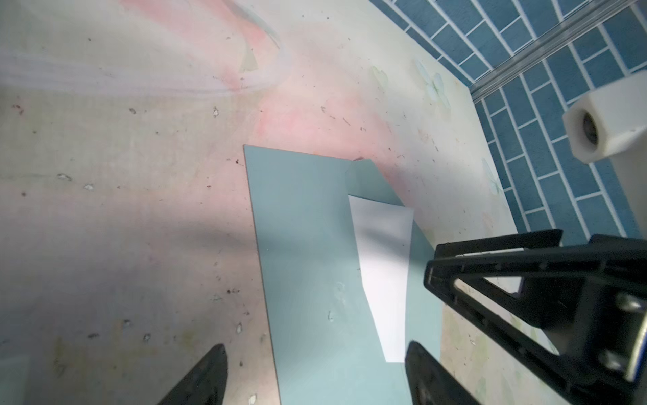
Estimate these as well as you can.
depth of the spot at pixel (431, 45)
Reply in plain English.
I'd estimate 52.7 centimeters.
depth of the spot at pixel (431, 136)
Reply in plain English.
Roughly 38.4 centimeters from the viewpoint.
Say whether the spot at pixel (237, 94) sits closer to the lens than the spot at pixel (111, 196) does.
no
